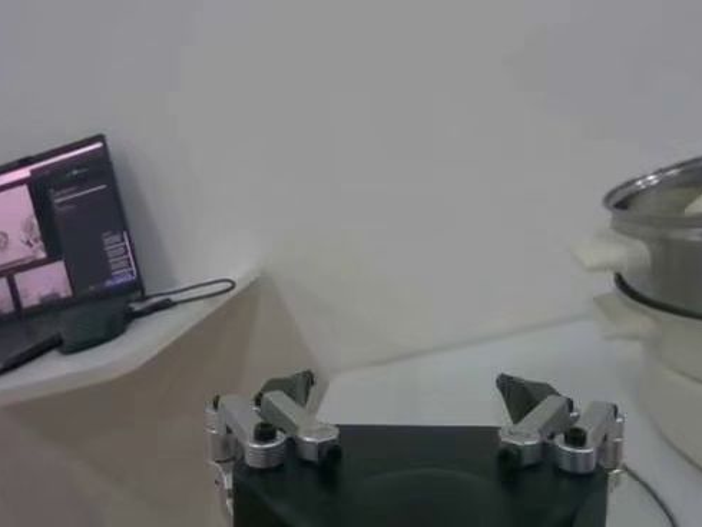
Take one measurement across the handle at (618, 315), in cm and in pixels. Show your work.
Real size ≈ 4.8 cm
Edge pixels: (593, 314), (650, 317)
Size in the image = √((650 − 593)² + (317 − 314)²) = 57 px
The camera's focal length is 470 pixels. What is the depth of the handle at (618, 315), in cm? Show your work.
Distance from the camera = focal length × real size / size in the image = 470 × 4.8 / 57 = 39.6 cm
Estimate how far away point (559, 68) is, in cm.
62.2
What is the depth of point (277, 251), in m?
0.729
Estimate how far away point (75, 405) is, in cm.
83.4
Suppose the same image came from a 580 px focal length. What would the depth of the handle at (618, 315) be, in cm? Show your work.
Distance from the camera = focal length × real size / size in the image = 580 × 4.8 / 57 = 48.8 cm
